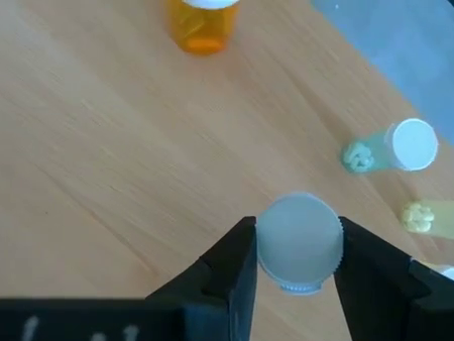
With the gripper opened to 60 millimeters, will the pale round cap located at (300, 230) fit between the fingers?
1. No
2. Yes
2
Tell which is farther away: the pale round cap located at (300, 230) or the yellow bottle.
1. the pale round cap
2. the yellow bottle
2
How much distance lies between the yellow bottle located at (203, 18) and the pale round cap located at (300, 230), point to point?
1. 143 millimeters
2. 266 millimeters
1
